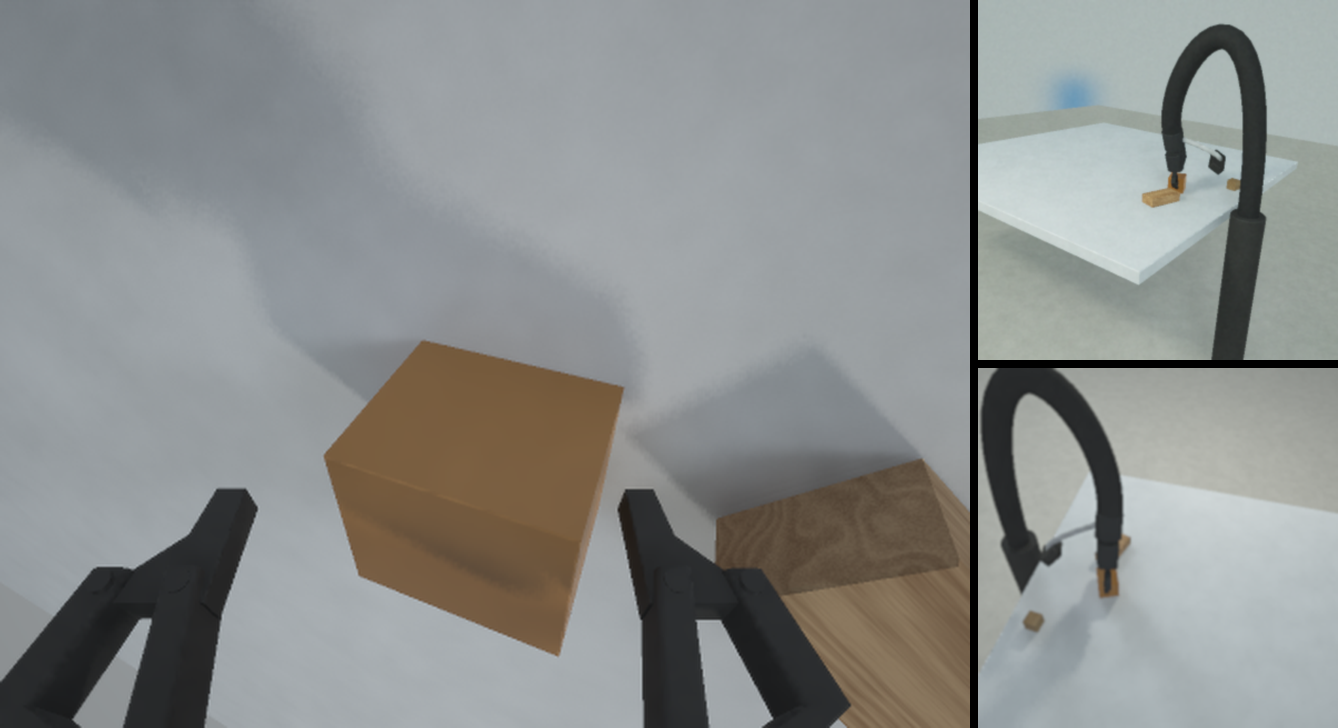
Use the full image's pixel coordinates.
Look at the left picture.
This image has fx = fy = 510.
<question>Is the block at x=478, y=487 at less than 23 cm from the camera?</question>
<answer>yes</answer>
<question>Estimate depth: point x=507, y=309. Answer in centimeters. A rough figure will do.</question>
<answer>Maybe 12 cm.</answer>
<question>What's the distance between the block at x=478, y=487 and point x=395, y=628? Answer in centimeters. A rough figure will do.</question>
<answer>It comes to 21 cm.</answer>
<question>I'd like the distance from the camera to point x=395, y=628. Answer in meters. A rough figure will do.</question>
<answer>Around 0.27 m.</answer>
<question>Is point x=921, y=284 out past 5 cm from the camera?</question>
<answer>yes</answer>
